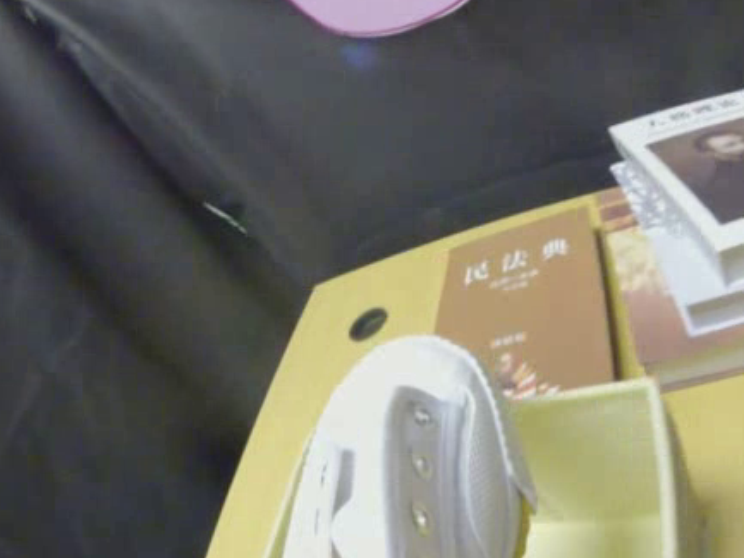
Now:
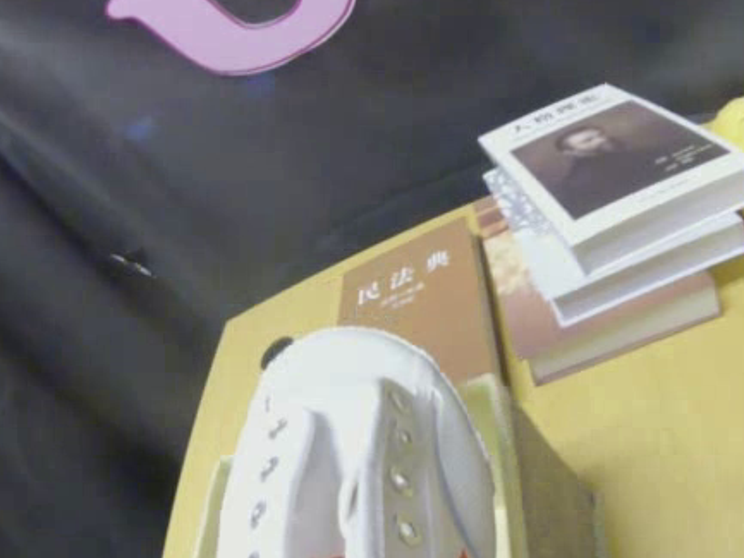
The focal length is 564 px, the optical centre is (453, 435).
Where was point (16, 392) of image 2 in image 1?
[87, 335]
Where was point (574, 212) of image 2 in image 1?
[720, 216]
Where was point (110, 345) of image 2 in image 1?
[193, 298]
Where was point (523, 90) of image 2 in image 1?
[652, 86]
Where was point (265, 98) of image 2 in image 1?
[387, 63]
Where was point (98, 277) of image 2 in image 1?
[189, 227]
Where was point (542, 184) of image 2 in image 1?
[683, 183]
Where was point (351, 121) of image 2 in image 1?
[475, 95]
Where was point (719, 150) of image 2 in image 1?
out of view
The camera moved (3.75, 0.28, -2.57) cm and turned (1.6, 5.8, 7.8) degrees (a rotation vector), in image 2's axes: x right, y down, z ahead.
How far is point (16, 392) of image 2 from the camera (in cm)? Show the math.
Same point in image 1: (87, 335)
Lens distortion: too large to triangulate
Depth ≈ 63.6 cm
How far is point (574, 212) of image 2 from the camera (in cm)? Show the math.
Same point in image 1: (720, 216)
Lens distortion: too large to triangulate
Depth ≈ 37.9 cm
